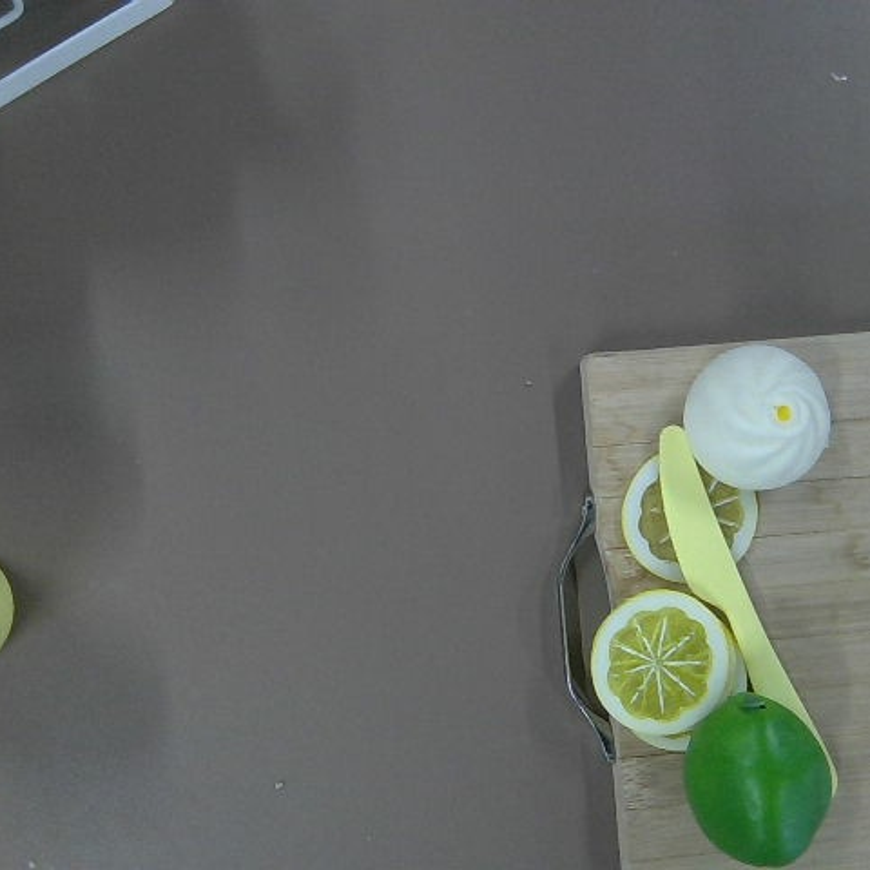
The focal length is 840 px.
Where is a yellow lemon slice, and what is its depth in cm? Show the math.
Location: (658, 657)
Edges: (610, 717), (715, 612)
Size in the image = √((715 − 610)² + (717 − 612)²) = 148 px
Real size ≈ 6.0 cm
Distance from the camera = focal length × real size / size in the image = 840 × 6.0 / 148 = 34.1 cm
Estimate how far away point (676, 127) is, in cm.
38.1
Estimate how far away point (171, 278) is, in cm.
36.6
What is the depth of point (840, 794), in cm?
36.3
